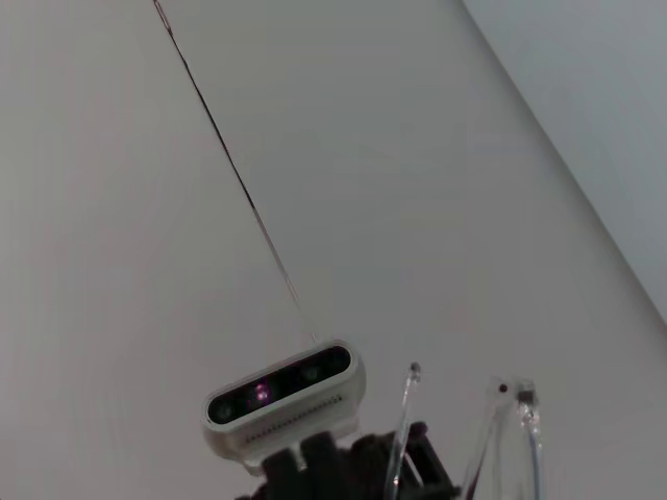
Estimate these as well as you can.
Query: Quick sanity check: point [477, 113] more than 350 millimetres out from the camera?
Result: yes
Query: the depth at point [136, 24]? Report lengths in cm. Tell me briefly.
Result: The camera sees point [136, 24] at a depth of 83.8 centimetres.
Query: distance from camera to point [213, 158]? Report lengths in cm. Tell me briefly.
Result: Relative to the camera, point [213, 158] sits at a depth of 79.1 centimetres.
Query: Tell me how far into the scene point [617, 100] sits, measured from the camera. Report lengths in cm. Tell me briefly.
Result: In camera coordinates, point [617, 100] has a depth of 69.1 centimetres.
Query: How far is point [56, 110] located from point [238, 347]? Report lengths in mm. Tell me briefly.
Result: Going straight from point [56, 110] to point [238, 347] covers 375 millimetres.
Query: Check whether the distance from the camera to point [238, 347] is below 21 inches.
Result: no
